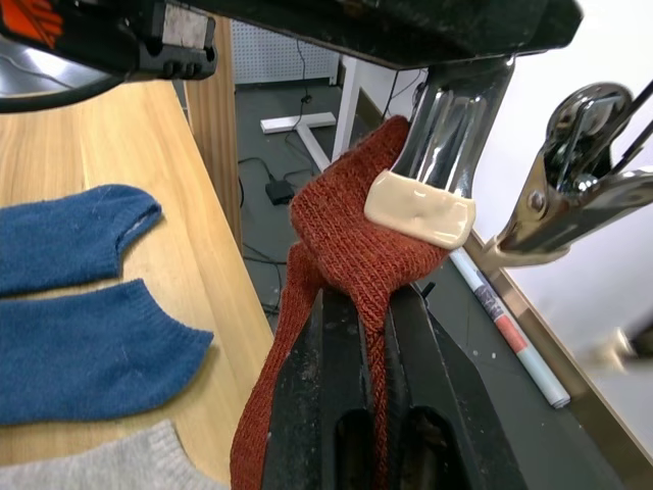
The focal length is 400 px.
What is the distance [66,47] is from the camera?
83 mm

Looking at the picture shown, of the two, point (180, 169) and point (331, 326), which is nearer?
point (331, 326)

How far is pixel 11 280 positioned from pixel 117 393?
0.368 ft

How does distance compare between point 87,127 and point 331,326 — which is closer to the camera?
point 331,326

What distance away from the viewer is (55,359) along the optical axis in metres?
0.22

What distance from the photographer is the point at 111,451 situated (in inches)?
7.40

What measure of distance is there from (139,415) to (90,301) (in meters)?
0.08

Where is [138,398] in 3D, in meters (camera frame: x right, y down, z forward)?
(-0.100, 0.082, 0.207)

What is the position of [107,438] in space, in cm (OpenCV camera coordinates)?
(-11.2, 9.9, 20.1)

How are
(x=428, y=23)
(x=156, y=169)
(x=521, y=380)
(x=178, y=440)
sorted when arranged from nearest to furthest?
(x=428, y=23), (x=178, y=440), (x=156, y=169), (x=521, y=380)

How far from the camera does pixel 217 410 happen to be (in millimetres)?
216

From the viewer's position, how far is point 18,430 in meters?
0.20

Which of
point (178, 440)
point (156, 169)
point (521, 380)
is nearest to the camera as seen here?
point (178, 440)

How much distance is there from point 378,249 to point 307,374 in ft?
0.10

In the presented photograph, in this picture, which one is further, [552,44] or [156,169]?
[156,169]

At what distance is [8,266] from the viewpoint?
0.25m

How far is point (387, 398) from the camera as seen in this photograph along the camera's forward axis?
0.07 m

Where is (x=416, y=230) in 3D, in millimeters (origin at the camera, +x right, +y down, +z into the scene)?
(19, -3, 83)

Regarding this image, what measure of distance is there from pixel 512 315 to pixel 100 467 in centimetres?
99.8

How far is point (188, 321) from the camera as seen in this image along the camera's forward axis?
250 millimetres

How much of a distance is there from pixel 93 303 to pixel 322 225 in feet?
0.71

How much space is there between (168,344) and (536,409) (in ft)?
3.06

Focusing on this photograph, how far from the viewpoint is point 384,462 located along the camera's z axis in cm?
6.5
